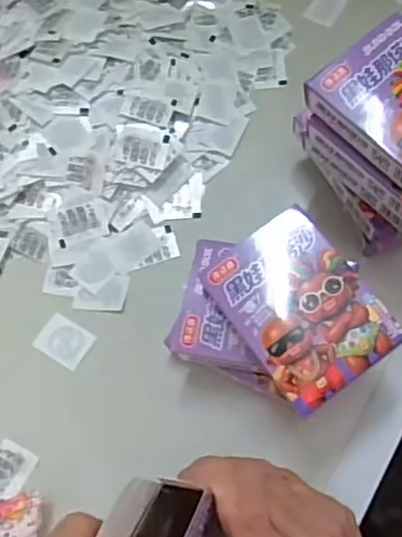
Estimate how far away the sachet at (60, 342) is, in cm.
38.7
